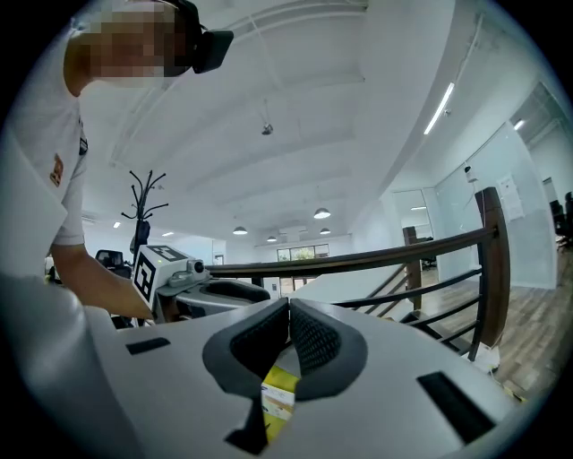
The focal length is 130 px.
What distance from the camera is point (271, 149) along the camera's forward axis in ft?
10.863

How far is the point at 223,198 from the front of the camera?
521.3cm

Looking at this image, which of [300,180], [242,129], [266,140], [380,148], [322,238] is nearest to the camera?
[380,148]

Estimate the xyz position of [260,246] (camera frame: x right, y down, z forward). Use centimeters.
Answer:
(-161.8, 99.1, 793.0)

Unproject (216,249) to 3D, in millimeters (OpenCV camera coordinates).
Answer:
(-4042, 1136, 7050)

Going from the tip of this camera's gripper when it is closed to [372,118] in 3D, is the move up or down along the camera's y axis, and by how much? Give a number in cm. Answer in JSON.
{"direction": "up", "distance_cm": 209.9}

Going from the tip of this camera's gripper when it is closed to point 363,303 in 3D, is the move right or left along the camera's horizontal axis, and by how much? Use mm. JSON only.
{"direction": "right", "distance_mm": 392}

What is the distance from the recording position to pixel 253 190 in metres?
4.955

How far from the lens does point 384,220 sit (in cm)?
317.8

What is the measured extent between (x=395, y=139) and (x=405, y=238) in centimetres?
156.0

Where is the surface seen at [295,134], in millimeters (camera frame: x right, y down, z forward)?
(190, -2327, 2938)

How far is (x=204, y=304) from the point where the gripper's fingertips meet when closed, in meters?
0.103

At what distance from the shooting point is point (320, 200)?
6.039 metres

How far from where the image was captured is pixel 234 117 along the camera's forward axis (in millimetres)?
2311

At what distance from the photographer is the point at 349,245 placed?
7444mm

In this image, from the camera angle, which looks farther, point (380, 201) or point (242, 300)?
point (380, 201)

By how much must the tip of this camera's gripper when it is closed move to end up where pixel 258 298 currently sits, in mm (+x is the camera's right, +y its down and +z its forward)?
(-38, 51, 83)

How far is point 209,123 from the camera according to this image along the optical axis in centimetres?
229.4

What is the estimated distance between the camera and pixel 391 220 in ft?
9.634

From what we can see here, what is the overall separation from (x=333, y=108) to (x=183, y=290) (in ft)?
11.780

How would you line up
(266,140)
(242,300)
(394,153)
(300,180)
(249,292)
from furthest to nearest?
(300,180) → (266,140) → (394,153) → (249,292) → (242,300)

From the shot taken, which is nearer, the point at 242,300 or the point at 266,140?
the point at 242,300

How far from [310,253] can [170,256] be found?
7.755m

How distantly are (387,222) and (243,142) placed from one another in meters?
4.167

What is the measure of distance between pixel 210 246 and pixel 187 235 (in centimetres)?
168.2

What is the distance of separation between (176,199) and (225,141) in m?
3.676

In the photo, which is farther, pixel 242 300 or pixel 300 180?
pixel 300 180
